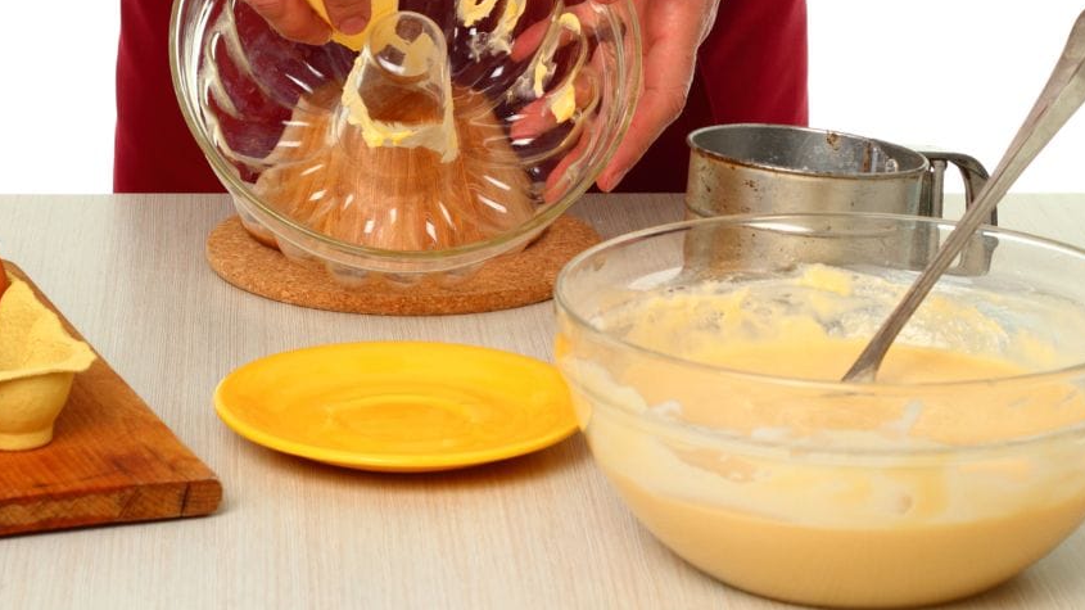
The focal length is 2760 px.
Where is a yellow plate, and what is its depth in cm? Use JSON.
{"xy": [397, 403], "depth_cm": 122.8}
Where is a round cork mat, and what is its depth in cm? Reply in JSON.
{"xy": [394, 299], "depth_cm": 138.5}
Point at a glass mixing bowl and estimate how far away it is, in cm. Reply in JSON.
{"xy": [853, 455], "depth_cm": 101.2}
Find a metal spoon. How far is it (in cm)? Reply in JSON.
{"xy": [1026, 145], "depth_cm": 113.5}
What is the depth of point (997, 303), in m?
1.18
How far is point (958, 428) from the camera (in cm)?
101.6
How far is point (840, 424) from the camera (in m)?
1.02
